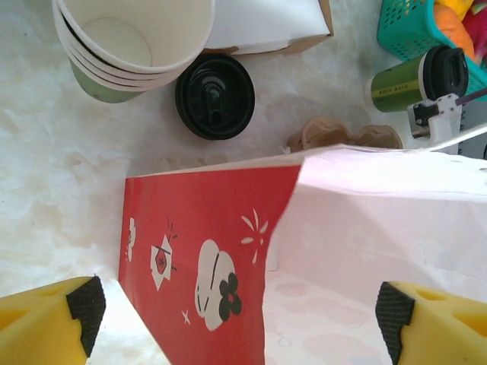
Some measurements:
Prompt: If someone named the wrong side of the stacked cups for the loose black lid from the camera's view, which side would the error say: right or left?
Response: left

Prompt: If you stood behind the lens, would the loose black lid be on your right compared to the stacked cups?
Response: yes

